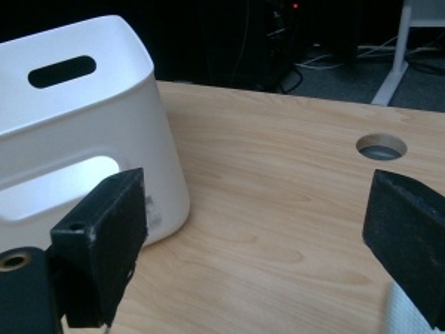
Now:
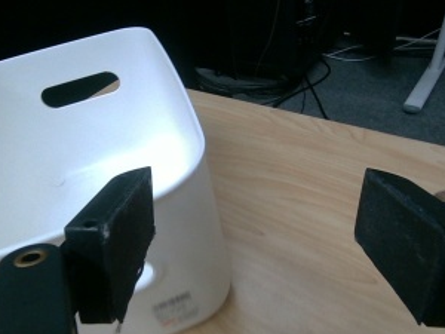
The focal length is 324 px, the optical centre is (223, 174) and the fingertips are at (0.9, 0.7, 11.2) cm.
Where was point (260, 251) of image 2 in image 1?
[217, 188]
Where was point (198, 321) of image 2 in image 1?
[162, 236]
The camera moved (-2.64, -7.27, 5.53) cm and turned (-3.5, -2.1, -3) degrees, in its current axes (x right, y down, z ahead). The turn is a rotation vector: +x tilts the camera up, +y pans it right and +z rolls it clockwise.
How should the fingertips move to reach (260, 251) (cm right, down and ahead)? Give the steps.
Match in image 1: (217, 188)
Lens distortion: small
With the camera's turn undone = (217, 188) rotated by (3.5, 2.1, 3) degrees = (229, 168)
Shift in y = 168 − 251 = -83 px
Pixels from centre = 168 − 174 = -6 px
Depth = (focal length × move down − pixels from centre × move ahead) ÷ shift = (324 × (-7.27) − (-6) × 5.53) ÷ (-83) = (-2355.48 − (-33.18)) ÷ (-83) = -2322.3 ÷ (-83) = 28.0 cm
Right of the camera = (x − centre x) × depth ÷ focal length = (260 − 223) × 28.0 ÷ 324 = 3.2 cm
Down from the camera = (y − centre y) × depth ÷ focal length = (251 − 174) × 28.0 ÷ 324 = 6.7 cm
From the fingertips = (right, down, depth) − fingertips = (3.2, 6.7, 28.0) − (0.9, 0.7, 11.2) = (2.3, 6.0, 16.8) cm
Between the fingers? no
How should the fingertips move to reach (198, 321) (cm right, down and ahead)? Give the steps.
Match in image 1: (162, 236)
Lens distortion: small
With the camera's turn undone = (162, 236) rotated by (3.5, 2.1, 3) degrees = (172, 212)
Shift in y = 212 − 321 = -109 px
Pixels from centre = 212 − 174 = 38 px
Depth = (focal length × move down − pixels from centre × move ahead) ÷ shift = (324 × (-7.27) − 38 × 5.53) ÷ (-109) = (-2355.48 − 210.14) ÷ (-109) = -2565.62 ÷ (-109) = 23.5 cm
Right of the camera = (x − centre x) × depth ÷ focal length = (198 − 223) × 23.5 ÷ 324 = -1.8 cm
Down from the camera = (y − centre y) × depth ÷ focal length = (321 − 174) × 23.5 ÷ 324 = 10.7 cm
From the fingertips = (right, down, depth) − fingertips = (-1.8, 10.7, 23.5) − (0.9, 0.7, 11.2) = (-2.7, 10.0, 12.3) cm
Between the fingers? no
